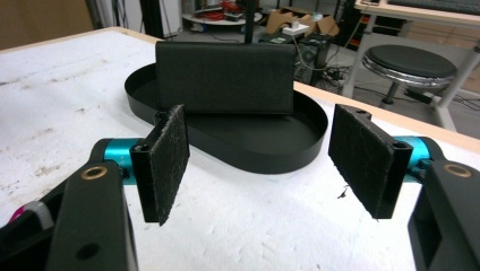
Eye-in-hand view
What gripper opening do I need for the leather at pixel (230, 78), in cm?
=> 8.9
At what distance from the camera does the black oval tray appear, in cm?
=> 30.3
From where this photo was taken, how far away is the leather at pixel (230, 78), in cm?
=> 32.9
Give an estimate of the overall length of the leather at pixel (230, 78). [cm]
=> 18.2
